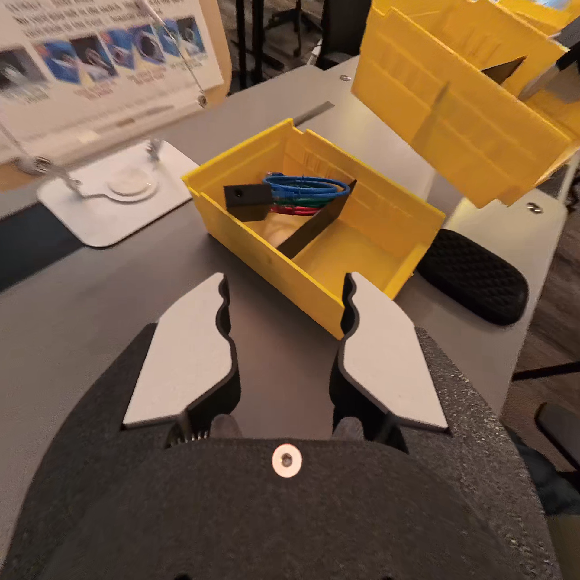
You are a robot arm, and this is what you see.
**Question:** how far away is the surface at (117, 507) from the camera in this shot
(Unit: centimeters)
**Answer:** Around 4.3 centimetres.

**Question:** how far away is the surface at (274, 33) from the camera in this shot
(Unit: centimeters)
**Answer:** Around 237.0 centimetres.

**Question:** how far away is the surface at (503, 243) from the camera in this shot
(Unit: centimeters)
**Answer:** Around 47.1 centimetres.

**Question:** how far away is the surface at (520, 231) from the camera in this shot
(Unit: centimeters)
**Answer:** Around 49.2 centimetres.

**Question:** how far away is the surface at (40, 442) from the camera in this shot
(Unit: centimeters)
**Answer:** Around 24.4 centimetres.

**Question:** how far away is the surface at (436, 4) from the camera in this shot
(Unit: centimeters)
**Answer:** Around 35.9 centimetres.

